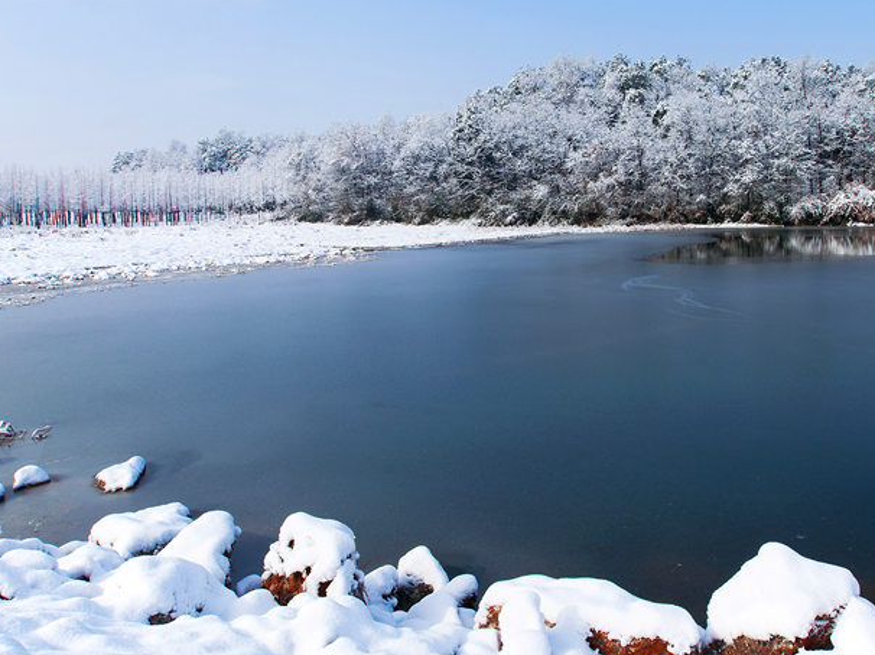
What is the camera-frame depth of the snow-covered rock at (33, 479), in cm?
608.6
